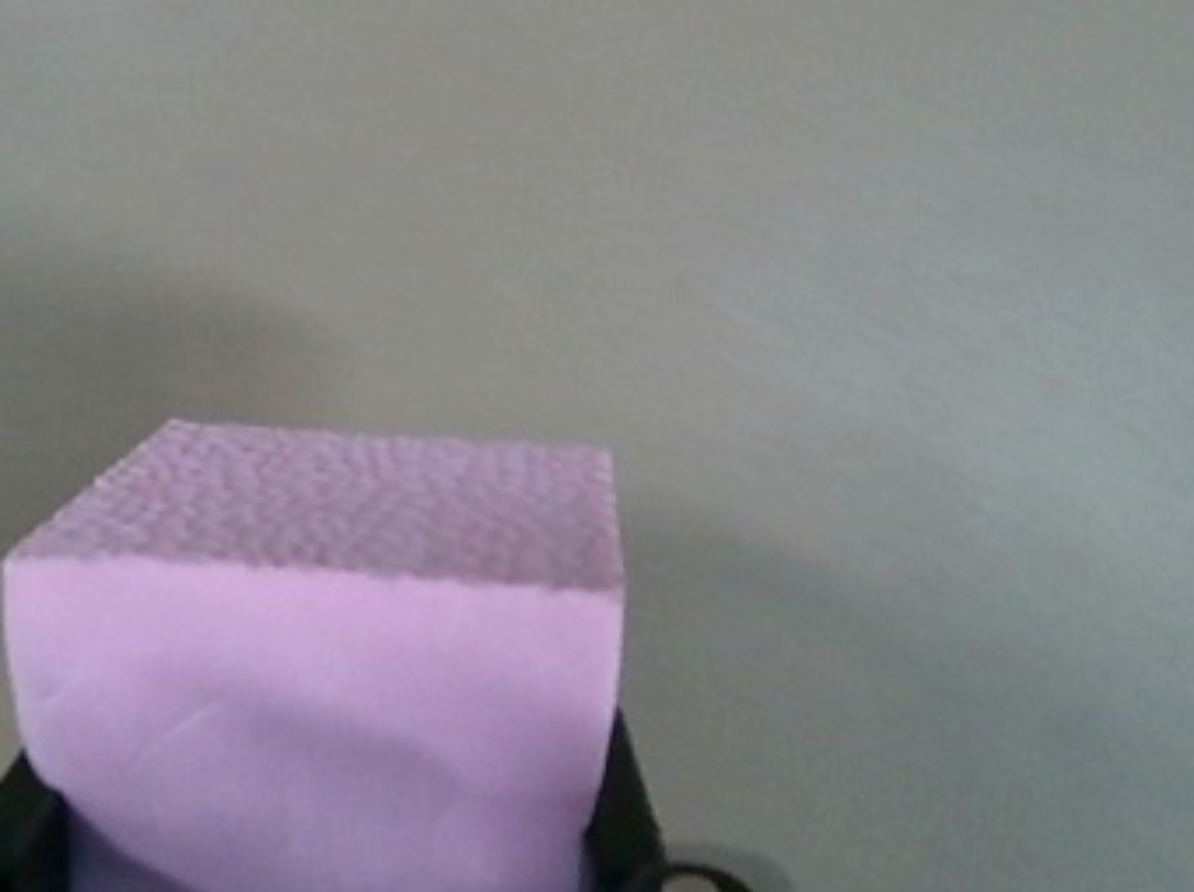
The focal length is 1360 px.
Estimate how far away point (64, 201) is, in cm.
26.6
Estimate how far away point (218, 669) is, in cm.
12.8
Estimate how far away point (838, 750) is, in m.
0.282
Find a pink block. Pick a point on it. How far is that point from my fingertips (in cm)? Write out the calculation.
Where the fingertips would meet: pixel (335, 814), depth ≈ 16.4 cm
Pink block: pixel (313, 655), depth ≈ 12.7 cm
Ahead = object depth - fingertip depth = 12.7 - 16.4 = -3.7 cm
Right of the fingertips ≈ 0.0 cm
Down from the fingertips ≈ -2.9 cm
Distance = √(ahead² + right² + down²) = √((-3.7)² + 0.0² + (-2.9)²) = 4.7 cm
